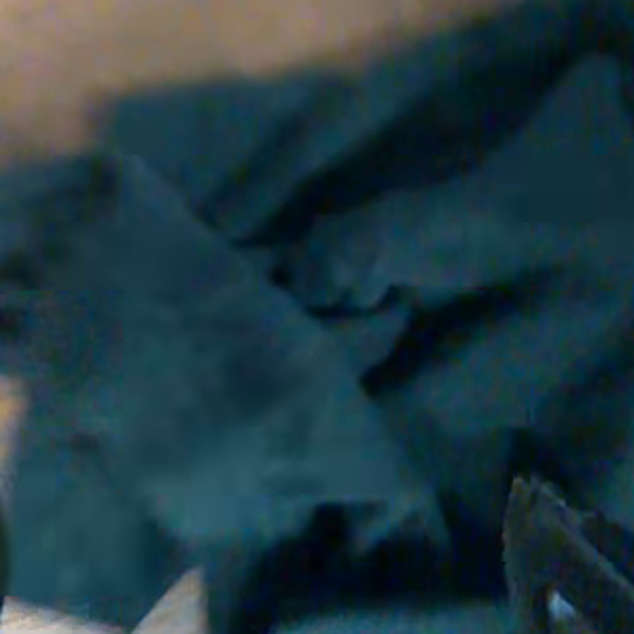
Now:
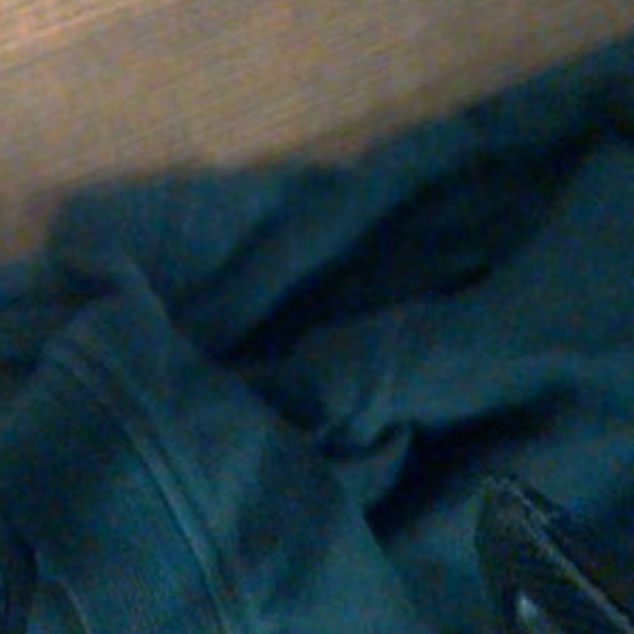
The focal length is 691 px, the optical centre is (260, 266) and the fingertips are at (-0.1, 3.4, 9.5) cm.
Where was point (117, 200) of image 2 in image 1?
[159, 101]
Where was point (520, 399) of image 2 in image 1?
[503, 275]
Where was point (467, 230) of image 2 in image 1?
[465, 128]
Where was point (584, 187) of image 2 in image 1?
[567, 93]
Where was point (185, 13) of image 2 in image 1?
out of view
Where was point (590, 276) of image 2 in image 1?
[569, 170]
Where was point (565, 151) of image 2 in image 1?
[553, 61]
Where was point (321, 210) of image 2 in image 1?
[335, 112]
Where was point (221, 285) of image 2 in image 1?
[247, 172]
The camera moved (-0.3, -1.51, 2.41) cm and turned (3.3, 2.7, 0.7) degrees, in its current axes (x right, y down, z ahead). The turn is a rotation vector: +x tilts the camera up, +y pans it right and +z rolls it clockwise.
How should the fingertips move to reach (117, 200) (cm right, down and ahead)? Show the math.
Match in image 1: (159, 101)
Lens distortion: small
Without the rotation = (159, 101) rotated by (-3.3, -2.7, -0.7) degrees = (125, 143)
Parallax in y = 143 - 200 = -57 px
Pixels from centre = 143 - 266 = -123 px
Depth = (focal length · move down - pixels from centre · move ahead) / parallax = (691 · (-1.51) - (-123) · 2.41) / (-57) = (-1043.41 - (-296.43)) / (-57) = -746.98 / (-57) = 13.1 cm
Right of the camera = (x - centre x) · depth / focal length = (117 - 260) · 13.1 / 691 = -2.7 cm
Down from the camera = (y - centre y) · depth / focal length = (200 - 266) · 13.1 / 691 = -1.3 cm
From the fingertips = (right, down, depth) - fingertips = (-2.7, -1.3, 13.1) - (-0.1, 3.4, 9.5) = (-2.6, -4.7, 3.6) cm
Between the fingers? no
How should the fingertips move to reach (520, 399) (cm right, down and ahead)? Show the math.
Match in image 1: (503, 275)
Lens distortion: small
Without the rotation = (503, 275) rotated by (-3.3, -2.7, -0.7) degrees = (468, 312)
Parallax in y = 312 - 399 = -87 px
Pixels from centre = 312 - 266 = 46 px
Depth = (focal length · move down - pixels from centre · move ahead) / parallax = (691 · (-1.51) - 46 · 2.41) / (-87) = (-1043.41 - 110.86) / (-87) = -1154.27 / (-87) = 13.3 cm
Right of the camera = (x - centre x) · depth / focal length = (520 - 260) · 13.3 / 691 = 5.0 cm
Down from the camera = (y - centre y) · depth / focal length = (399 - 266) · 13.3 / 691 = 2.6 cm
From the fingertips = (right, down, depth) - fingertips = (5.0, 2.6, 13.3) - (-0.1, 3.4, 9.5) = (5.1, -0.8, 3.8) cm
Between the fingers? no
